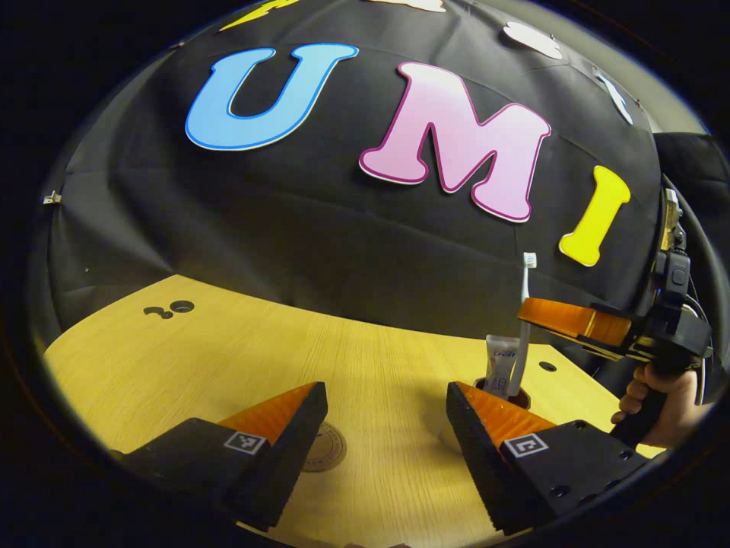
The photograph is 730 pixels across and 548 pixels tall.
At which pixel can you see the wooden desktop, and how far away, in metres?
(376,351), 0.430 metres

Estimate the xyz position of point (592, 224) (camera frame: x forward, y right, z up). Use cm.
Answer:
(39.9, 56.5, 15.0)

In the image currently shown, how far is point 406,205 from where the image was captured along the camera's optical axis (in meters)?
0.42

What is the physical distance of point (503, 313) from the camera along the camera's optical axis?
1.711 ft

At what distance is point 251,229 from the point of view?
1.442 ft

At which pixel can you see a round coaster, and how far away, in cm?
(326, 449), 19.2 cm

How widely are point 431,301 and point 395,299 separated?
0.269ft

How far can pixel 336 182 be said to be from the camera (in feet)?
1.30

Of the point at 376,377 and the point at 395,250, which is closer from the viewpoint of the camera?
the point at 376,377

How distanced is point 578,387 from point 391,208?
0.61m

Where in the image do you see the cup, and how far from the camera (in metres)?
(522, 398), 0.202 metres

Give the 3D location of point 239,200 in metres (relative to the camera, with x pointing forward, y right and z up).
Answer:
(0.408, -0.246, 0.161)

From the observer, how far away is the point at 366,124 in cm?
34.6

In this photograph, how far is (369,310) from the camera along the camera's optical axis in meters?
0.53

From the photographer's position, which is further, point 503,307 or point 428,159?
point 503,307

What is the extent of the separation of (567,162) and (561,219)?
16.0 centimetres

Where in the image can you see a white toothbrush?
(523, 352)

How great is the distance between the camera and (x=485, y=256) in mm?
459

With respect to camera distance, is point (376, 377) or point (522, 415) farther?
point (376, 377)

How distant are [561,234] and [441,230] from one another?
30.7 cm

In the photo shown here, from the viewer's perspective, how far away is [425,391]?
0.33 meters
